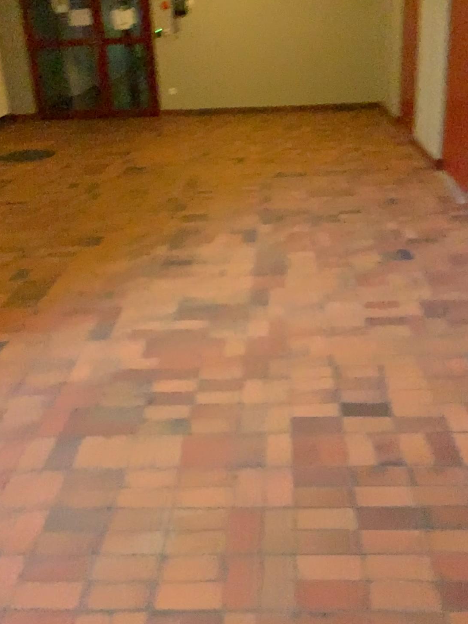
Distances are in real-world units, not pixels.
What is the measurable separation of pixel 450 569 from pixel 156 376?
1.53 meters

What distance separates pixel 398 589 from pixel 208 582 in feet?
1.76

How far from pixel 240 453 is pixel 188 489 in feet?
0.85

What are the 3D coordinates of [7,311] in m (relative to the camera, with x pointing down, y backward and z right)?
(0.00, -3.81, -1.24)

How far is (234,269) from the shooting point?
424 centimetres

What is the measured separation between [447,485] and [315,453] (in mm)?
472

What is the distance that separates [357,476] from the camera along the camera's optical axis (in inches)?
94.8

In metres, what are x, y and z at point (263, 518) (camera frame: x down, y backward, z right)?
(0.66, -2.25, 0.09)

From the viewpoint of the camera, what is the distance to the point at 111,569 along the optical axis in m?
2.09

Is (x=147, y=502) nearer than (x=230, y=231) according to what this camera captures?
Yes

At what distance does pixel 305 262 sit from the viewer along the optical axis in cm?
430

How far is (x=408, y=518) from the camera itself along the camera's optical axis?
221 cm

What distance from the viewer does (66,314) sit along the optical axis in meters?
3.72

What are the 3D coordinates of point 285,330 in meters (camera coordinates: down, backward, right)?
(0.09, -3.44, 0.26)

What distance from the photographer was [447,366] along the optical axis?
3046mm

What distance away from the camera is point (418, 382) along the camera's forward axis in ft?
9.66

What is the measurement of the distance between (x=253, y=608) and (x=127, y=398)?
1.22 m

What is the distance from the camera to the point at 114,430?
2.73 meters

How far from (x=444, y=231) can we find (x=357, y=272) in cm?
104
